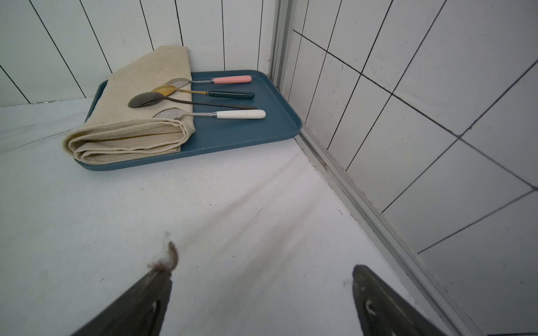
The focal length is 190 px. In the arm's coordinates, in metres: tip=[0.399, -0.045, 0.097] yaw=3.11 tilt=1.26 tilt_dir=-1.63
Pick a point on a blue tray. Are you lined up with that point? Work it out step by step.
Blue tray: at (232, 130)
Where the gripper would land if lowered straight down: (256, 314)
Gap right in the image: about -0.047 m
Gap up in the image: about 0.225 m
Image right, in the arm's axes = (cos(yaw), sin(yaw)) = (cos(3.11), sin(3.11)) = (-1.000, 0.032)
Image up, in the arm's axes = (-sin(yaw), cos(yaw)) = (-0.032, -1.000)
Move = gap right * image right + gap up * image up = -0.047 * (-1.000, 0.032) + 0.225 * (-0.032, -1.000) = (0.040, -0.227) m
Target = tip + move = (0.399, -0.045) + (0.040, -0.227) = (0.439, -0.272) m
Length of the move = sqrt(0.040^2 + (-0.227)^2) = 0.230 m
Lined up (within 0.02 m)? 0.230 >= 0.02, so no
